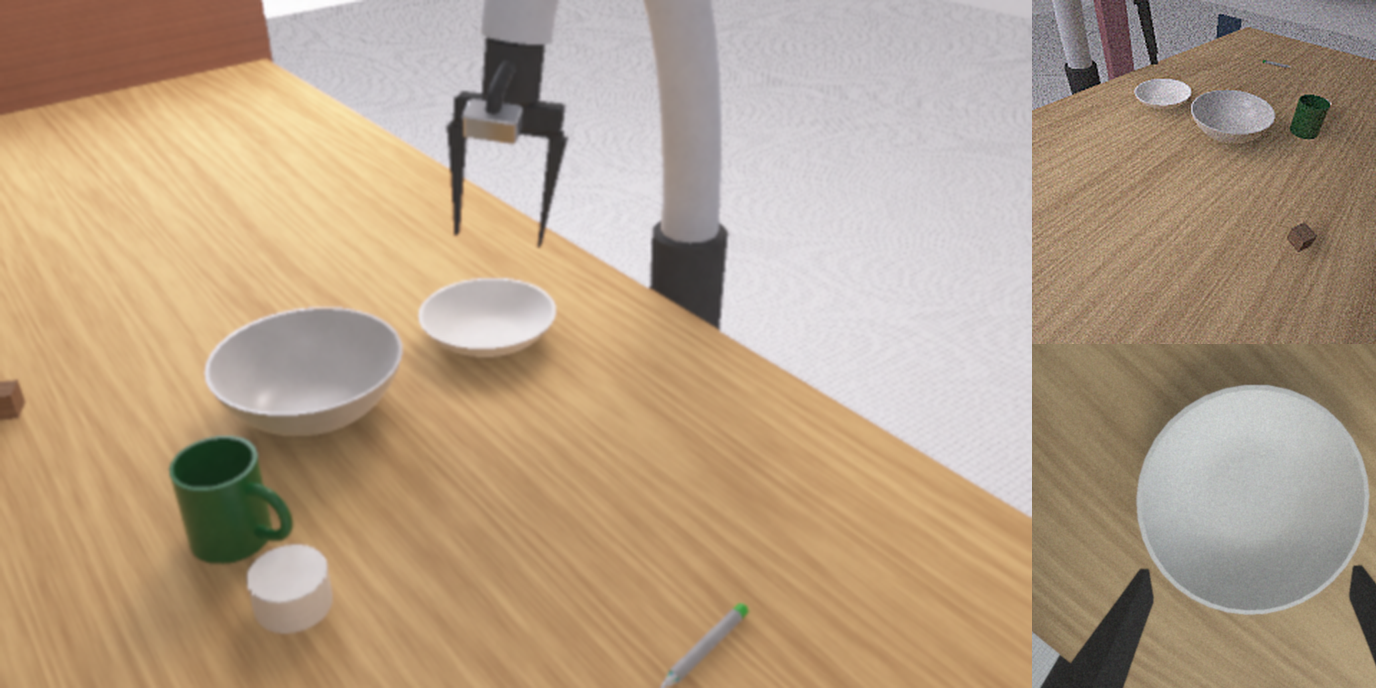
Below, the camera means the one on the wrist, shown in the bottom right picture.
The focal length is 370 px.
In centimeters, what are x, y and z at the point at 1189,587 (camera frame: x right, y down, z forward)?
(-0.9, 4.5, 22.6)

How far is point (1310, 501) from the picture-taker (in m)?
0.236

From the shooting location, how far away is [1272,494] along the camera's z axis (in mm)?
237

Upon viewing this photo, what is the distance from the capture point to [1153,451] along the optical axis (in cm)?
20.4

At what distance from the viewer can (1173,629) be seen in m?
0.265

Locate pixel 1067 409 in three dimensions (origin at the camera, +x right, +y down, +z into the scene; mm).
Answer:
(-94, -72, 231)

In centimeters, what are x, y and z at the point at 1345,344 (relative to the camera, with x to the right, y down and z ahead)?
(9.3, -11.8, 21.6)

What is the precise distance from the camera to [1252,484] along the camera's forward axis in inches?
9.27

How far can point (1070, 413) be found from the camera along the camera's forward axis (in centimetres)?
23.1

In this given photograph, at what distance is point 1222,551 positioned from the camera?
24.5 cm

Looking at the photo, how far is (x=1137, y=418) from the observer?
0.759 ft

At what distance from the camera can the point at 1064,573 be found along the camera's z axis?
0.844ft
